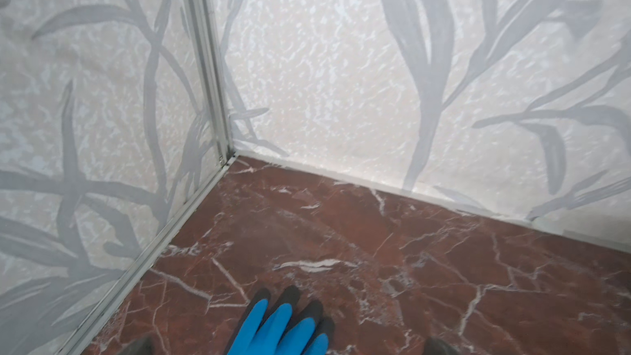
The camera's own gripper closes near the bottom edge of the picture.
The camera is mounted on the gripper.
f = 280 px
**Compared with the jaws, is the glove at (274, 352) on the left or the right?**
Left

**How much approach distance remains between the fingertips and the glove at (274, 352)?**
13.2 cm

